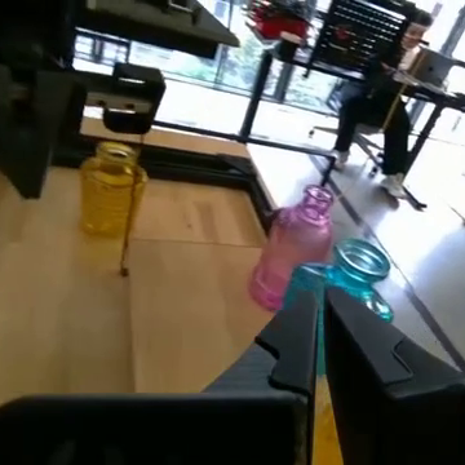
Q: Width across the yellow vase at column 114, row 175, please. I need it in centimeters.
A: 6.9 cm
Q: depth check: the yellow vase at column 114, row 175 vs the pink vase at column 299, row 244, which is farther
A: the yellow vase
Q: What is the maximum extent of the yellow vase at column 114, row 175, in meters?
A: 0.112 m
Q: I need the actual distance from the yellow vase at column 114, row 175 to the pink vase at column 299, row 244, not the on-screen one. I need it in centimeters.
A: 23.7 cm
